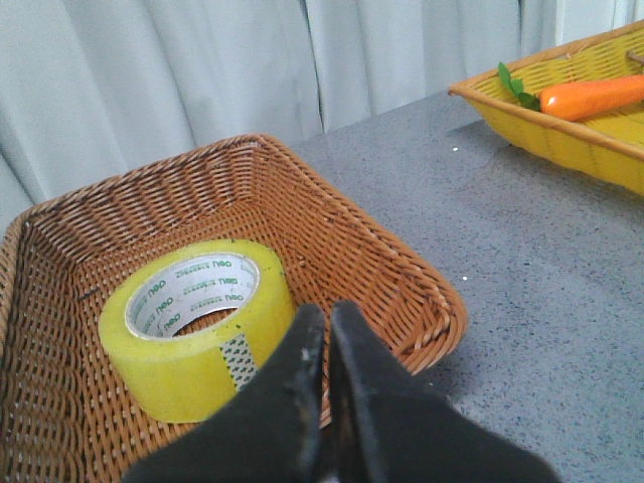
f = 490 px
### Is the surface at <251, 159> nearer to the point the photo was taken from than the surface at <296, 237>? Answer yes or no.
no

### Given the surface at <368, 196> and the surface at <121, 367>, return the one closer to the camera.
the surface at <121, 367>

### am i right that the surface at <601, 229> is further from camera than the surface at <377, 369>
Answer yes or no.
yes

